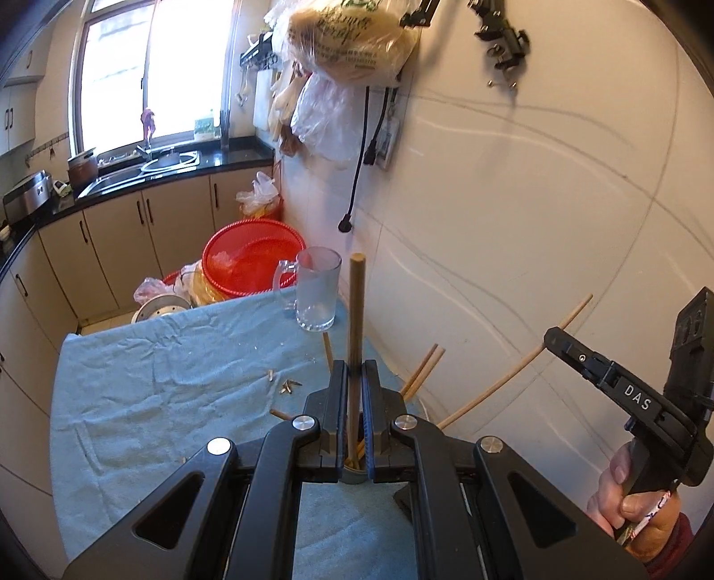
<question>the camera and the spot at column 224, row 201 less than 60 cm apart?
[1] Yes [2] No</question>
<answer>2</answer>
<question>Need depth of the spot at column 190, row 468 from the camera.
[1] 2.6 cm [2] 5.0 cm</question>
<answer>2</answer>
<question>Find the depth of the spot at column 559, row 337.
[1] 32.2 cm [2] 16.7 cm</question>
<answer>2</answer>
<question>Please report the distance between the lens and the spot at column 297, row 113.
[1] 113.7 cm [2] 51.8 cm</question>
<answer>2</answer>
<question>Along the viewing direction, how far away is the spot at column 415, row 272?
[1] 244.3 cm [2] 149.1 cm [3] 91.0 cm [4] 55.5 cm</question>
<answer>4</answer>
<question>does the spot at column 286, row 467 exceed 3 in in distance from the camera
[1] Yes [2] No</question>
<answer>2</answer>
